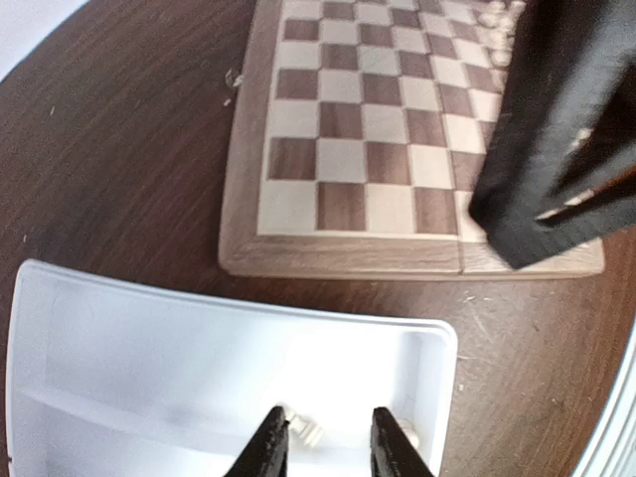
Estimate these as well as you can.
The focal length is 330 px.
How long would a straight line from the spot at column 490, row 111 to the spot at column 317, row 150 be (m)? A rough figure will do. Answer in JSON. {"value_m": 0.14}
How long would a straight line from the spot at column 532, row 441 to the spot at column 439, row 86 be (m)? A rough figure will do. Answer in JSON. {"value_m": 0.28}
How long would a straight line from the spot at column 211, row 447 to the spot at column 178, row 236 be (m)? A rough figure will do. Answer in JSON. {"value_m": 0.14}
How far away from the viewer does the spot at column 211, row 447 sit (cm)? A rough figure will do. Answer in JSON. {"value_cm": 17}
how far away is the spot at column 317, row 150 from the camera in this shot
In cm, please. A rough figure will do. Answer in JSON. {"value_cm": 20}
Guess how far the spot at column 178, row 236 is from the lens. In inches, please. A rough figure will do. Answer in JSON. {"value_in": 8}
